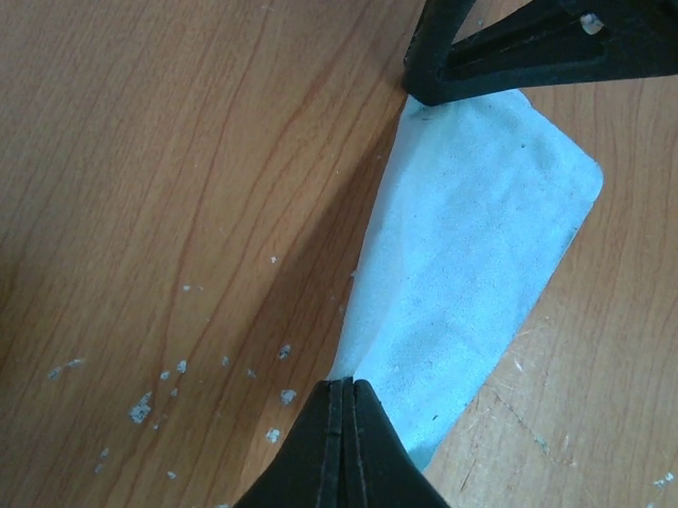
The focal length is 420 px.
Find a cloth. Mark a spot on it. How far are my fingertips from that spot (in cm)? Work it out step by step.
Where the fingertips would meet: pixel (341, 406), depth ~ 9.5 cm
Cloth: pixel (488, 193), depth ~ 14.7 cm
Forward = object depth - fingertip depth = 14.7 - 9.5 = 5.2 cm
Right of the fingertips ~ 5.3 cm
Down from the fingertips ~ -5.7 cm
Straight-line distance = sqrt(forward**2 + right**2 + down**2) = sqrt(5.2**2 + 5.3**2 + (-5.7)**2) = 9.4 cm
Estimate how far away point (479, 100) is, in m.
0.15
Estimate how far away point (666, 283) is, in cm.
15.5
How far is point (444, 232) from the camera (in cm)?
14.3
